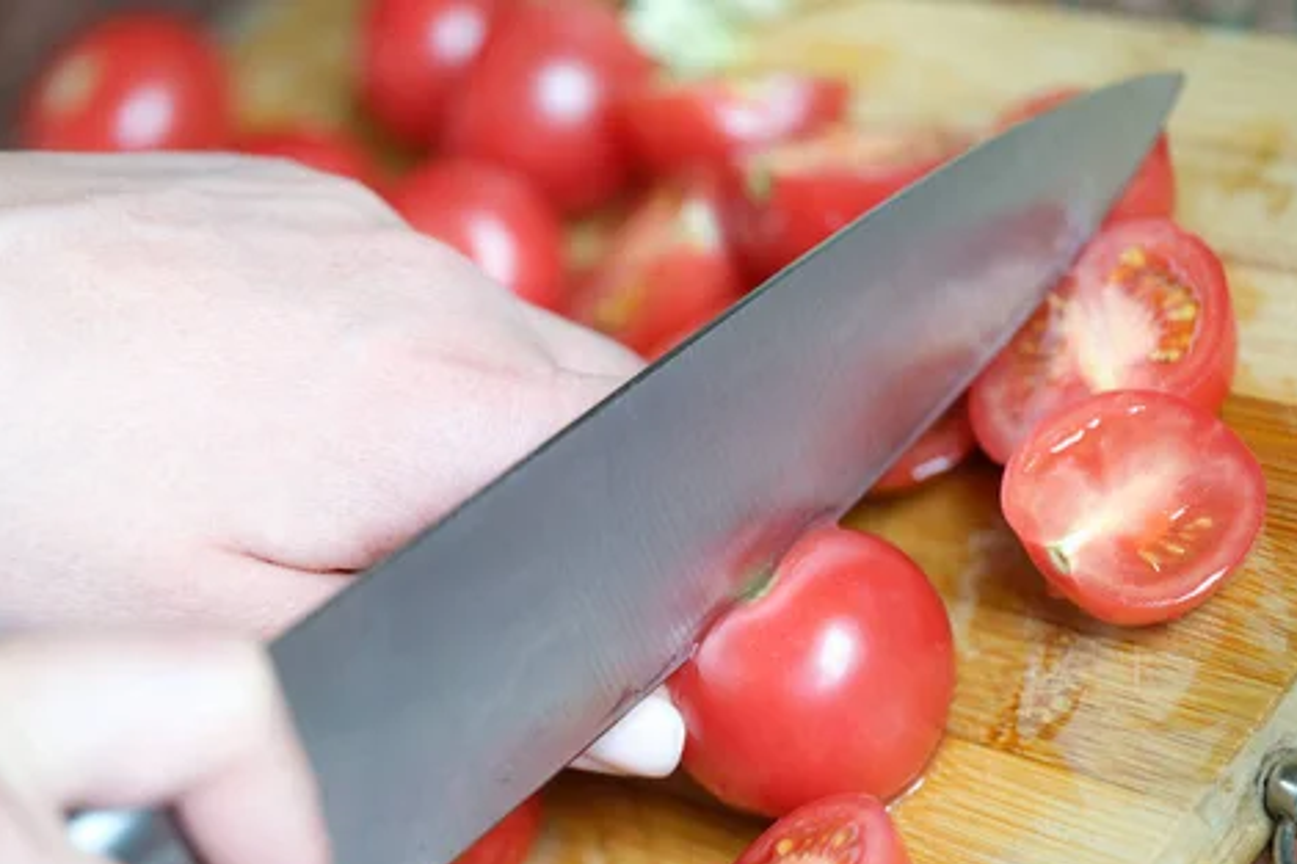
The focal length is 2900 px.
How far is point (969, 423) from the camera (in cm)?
52.6
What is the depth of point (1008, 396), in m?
0.519
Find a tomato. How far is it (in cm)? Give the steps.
Position in the image: (820, 680)
Opposite edges: (707, 788), (925, 578)
Apparent size = sqrt((925 - 707)**2 + (788 - 578)**2) = 303 px
True size ~ 5.0 cm
Depth = focal length * true size / apparent size = 2900 * 5.0 / 303 = 47.9 cm
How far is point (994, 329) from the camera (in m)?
0.515
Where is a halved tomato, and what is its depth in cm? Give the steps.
Position in the image: (1116, 332)
Opposite edges: (972, 418), (1223, 271)
Apparent size = sqrt((1223 - 972)**2 + (418 - 271)**2) = 291 px
True size ~ 5.2 cm
Depth = focal length * true size / apparent size = 2900 * 5.2 / 291 = 51.8 cm
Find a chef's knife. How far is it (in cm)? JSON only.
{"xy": [658, 514], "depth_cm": 46.8}
